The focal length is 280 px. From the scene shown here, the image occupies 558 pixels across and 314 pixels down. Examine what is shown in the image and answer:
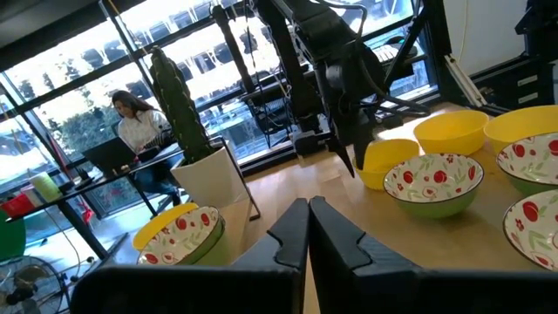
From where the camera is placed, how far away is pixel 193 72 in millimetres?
3153

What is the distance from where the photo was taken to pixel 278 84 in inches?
47.89

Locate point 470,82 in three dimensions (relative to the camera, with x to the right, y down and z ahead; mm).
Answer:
(444, -182, 658)

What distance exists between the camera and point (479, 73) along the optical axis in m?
0.726

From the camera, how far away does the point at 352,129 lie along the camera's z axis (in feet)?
1.487

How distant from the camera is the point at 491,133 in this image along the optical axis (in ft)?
1.452

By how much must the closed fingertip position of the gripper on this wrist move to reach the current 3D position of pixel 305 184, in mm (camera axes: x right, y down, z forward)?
(41, 34, 500)

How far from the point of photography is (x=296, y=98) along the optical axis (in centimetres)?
71.1

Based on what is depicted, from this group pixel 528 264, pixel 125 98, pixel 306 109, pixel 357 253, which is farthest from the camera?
pixel 125 98

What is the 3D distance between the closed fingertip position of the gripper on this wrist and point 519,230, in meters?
0.271

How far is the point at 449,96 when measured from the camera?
0.702 metres

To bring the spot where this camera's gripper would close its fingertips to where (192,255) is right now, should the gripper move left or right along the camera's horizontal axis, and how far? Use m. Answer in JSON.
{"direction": "left", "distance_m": 0.114}

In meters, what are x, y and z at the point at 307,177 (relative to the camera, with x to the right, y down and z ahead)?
(0.058, 0.040, 0.637)

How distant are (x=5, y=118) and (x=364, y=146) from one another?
412.8cm

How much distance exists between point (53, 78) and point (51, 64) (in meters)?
0.147

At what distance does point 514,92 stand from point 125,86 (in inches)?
134.47

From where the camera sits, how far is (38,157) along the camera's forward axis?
3.254 metres

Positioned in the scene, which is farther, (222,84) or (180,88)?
(222,84)

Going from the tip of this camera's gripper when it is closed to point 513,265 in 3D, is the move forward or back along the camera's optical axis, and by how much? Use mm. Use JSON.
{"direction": "forward", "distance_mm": 168}

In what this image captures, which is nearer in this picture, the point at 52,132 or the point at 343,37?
the point at 343,37

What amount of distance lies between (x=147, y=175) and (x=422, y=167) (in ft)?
8.555

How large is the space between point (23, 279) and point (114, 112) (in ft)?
6.098

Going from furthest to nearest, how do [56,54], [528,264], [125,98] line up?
[56,54] > [125,98] > [528,264]

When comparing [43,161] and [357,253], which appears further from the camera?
[43,161]

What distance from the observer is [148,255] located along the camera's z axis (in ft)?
1.199

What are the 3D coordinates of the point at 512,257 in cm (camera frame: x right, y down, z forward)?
(23.6, 10.0, 28.5)

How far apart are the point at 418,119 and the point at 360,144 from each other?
0.982 feet
